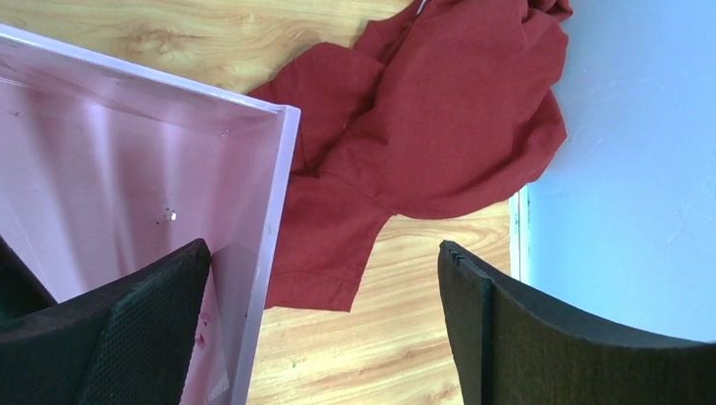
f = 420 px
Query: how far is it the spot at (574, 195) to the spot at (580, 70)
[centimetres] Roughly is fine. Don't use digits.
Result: Fourteen centimetres
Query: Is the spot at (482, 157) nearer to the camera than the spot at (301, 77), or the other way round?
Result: The spot at (301, 77)
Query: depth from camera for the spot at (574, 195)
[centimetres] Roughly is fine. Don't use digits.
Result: Fifty-one centimetres
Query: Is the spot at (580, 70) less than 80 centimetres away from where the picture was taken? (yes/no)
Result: Yes
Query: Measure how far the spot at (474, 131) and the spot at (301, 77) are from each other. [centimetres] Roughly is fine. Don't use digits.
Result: Twenty centimetres
